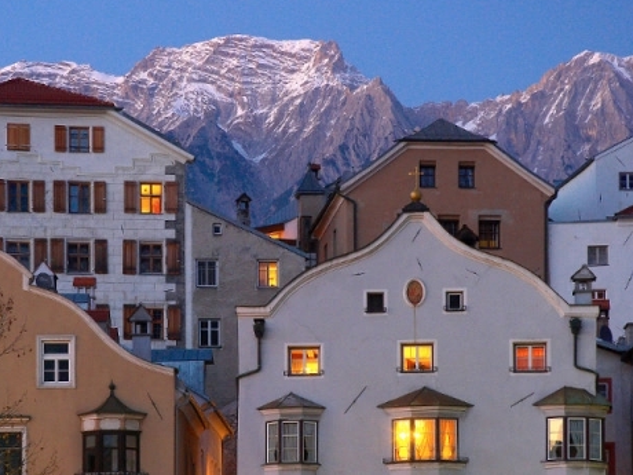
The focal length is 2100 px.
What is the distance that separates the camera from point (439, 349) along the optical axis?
7487 centimetres

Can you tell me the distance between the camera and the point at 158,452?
2879 inches

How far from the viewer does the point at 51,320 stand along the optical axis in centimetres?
7377

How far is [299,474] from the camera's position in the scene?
73376mm

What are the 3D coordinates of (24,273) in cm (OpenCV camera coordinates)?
(-1029, 126, 7363)

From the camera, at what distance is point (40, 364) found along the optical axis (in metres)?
73.5

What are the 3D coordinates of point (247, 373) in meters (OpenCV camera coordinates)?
(-2.47, 4.84, 74.48)

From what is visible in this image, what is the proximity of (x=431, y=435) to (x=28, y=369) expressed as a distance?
47.0 ft

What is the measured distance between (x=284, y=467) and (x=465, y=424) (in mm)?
6600

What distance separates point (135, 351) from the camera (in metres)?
78.3

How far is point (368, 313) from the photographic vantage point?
7515 centimetres

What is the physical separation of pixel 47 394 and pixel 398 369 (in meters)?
12.4

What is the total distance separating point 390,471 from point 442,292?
6733 millimetres

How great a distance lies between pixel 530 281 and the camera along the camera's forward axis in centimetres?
7510

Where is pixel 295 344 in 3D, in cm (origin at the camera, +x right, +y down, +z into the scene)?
(-76, 384, 7493)

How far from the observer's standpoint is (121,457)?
72615mm

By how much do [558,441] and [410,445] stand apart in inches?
205

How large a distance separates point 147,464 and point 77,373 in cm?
403
